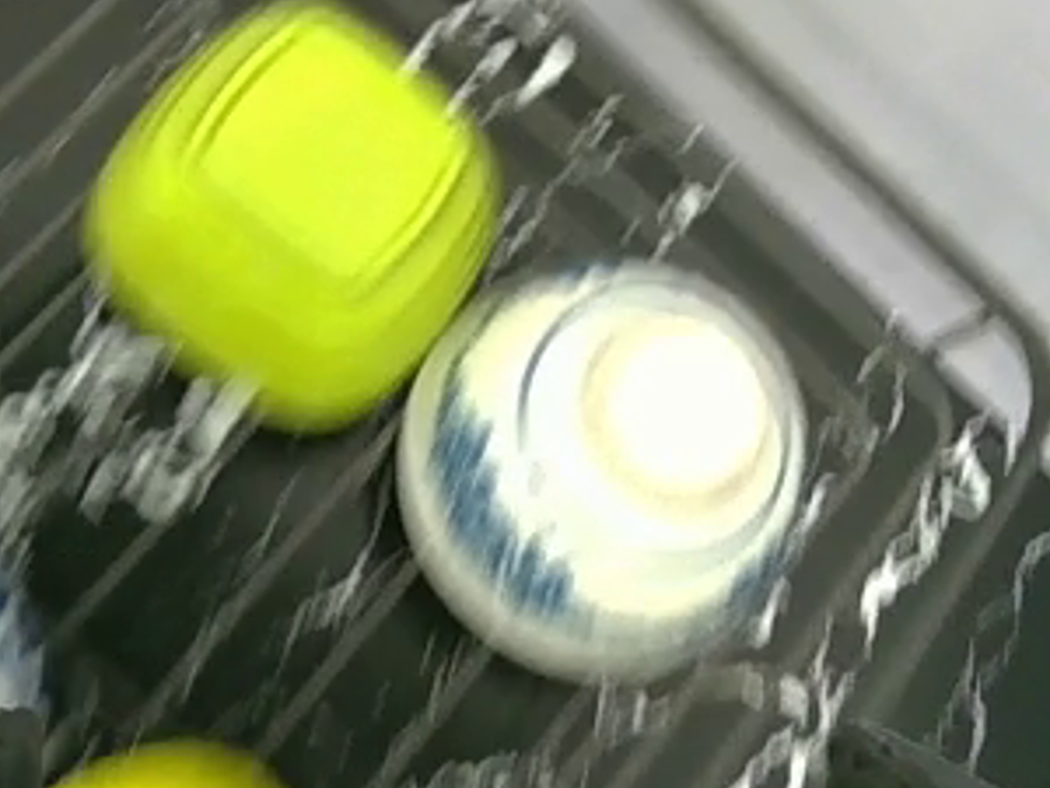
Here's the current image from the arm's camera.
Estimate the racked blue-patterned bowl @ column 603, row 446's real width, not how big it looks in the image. 0.108 meters
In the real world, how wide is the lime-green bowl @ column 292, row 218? 0.094 meters
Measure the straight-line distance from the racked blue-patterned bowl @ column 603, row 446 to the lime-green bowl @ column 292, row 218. 0.098 meters
